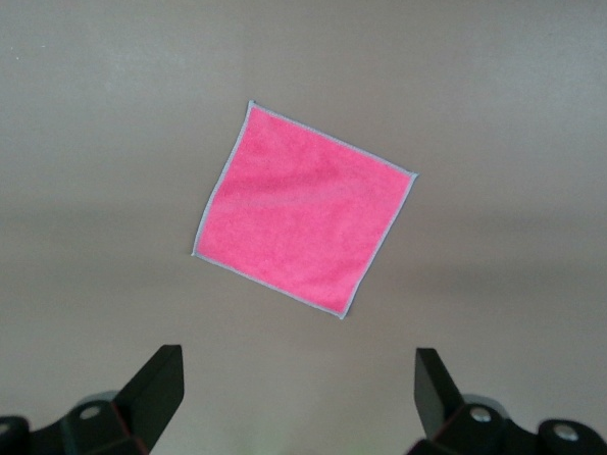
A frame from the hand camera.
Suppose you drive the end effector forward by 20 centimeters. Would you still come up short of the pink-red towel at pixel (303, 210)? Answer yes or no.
Yes

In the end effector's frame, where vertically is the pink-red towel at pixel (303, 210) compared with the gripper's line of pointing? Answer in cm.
1.7 centimeters up

